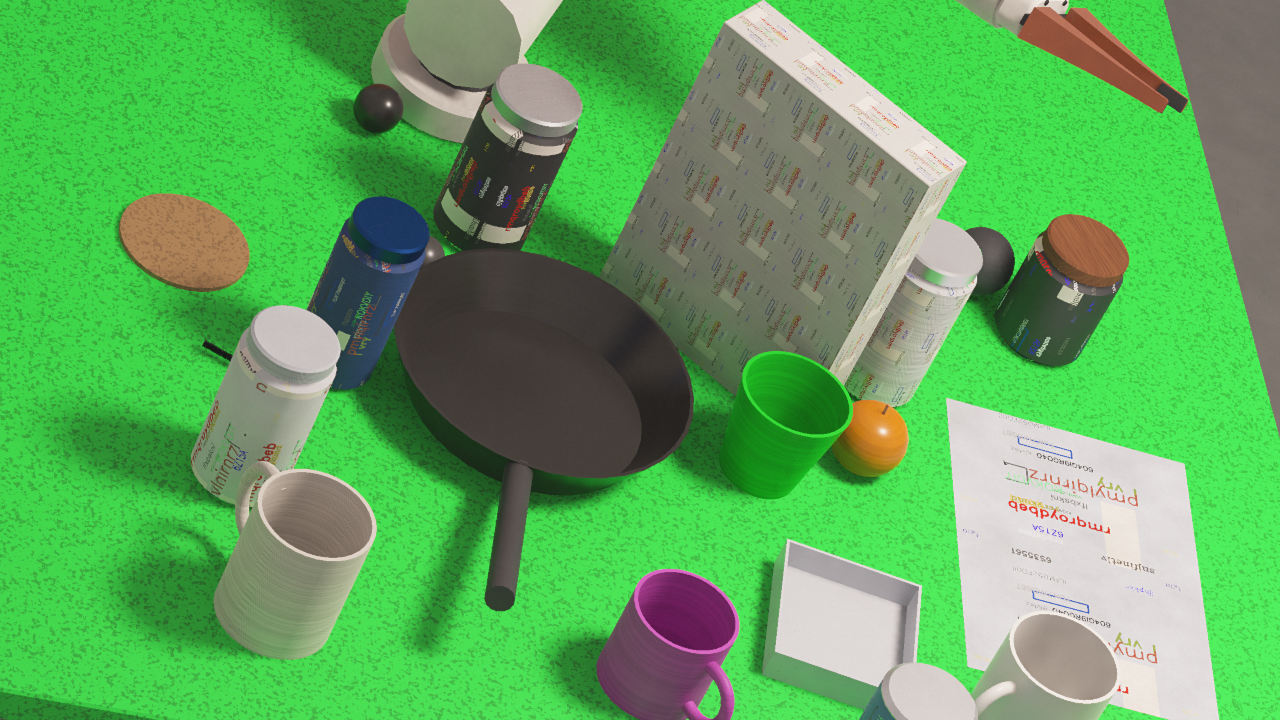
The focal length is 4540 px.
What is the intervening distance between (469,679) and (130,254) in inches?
17.39

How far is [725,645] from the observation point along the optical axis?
126.69 inches

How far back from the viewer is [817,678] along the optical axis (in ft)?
10.901

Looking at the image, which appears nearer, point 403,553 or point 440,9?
point 403,553

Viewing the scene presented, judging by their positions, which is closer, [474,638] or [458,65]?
[474,638]

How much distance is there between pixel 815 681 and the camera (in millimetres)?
3325

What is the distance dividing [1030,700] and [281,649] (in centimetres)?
54.8

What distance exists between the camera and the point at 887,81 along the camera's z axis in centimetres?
391.2

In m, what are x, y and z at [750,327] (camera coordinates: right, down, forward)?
(0.085, -0.025, 3.503)

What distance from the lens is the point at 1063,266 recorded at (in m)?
3.643

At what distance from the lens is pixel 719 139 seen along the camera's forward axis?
3.449 meters

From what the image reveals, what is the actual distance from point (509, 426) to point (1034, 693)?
449 millimetres

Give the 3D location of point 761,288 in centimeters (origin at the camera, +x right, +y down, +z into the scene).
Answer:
(9.3, -5.5, 348.1)

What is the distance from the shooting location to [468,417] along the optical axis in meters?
3.404

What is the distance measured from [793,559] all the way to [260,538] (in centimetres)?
48.5

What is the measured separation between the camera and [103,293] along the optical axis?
11.029 feet
